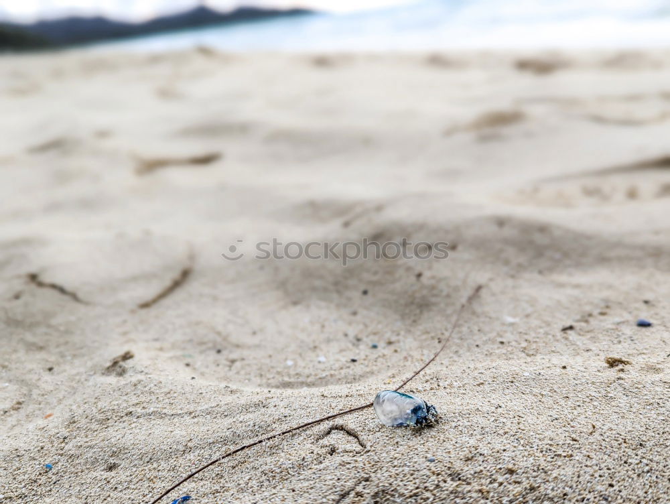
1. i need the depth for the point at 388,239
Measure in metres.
about 0.527 metres
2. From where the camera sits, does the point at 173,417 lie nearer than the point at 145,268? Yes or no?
yes
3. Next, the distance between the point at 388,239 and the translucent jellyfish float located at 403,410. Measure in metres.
about 0.174 metres
